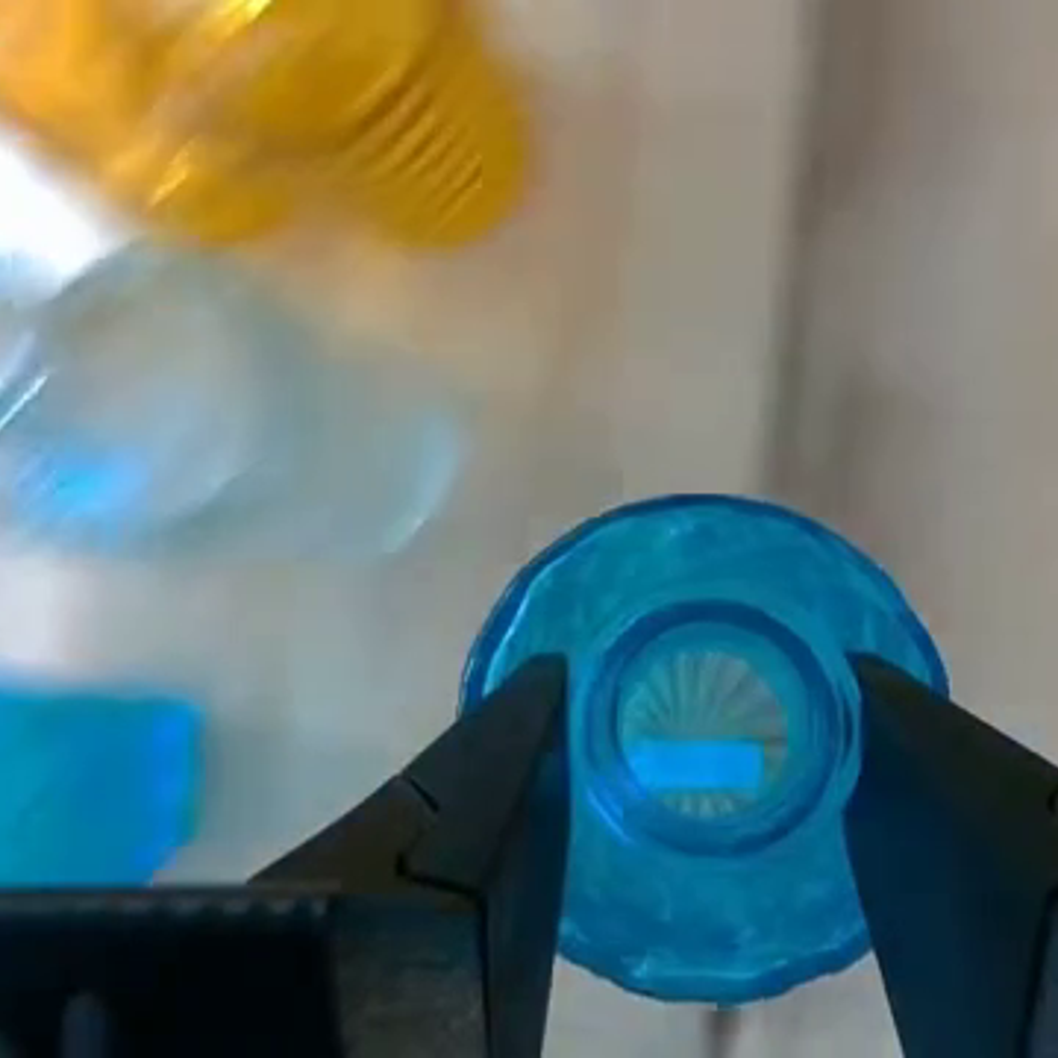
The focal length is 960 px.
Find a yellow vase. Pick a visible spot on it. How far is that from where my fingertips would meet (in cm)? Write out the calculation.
Where the fingertips would meet: pixel (717, 704), depth ≈ 11.0 cm
Yellow vase: pixel (227, 107), depth ≈ 19.2 cm
Forward = object depth − fingertip depth = 19.2 − 11.0 = 8.2 cm
Right of the fingertips ≈ -9.2 cm
Down from the fingertips ≈ -10.6 cm
Total distance = √(forward² + right² + down²) = √(8.2² + (-9.2)² + (-10.6)²) = 16.3 cm
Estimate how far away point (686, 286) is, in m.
0.250
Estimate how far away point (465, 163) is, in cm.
23.0
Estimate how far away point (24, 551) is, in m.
0.341
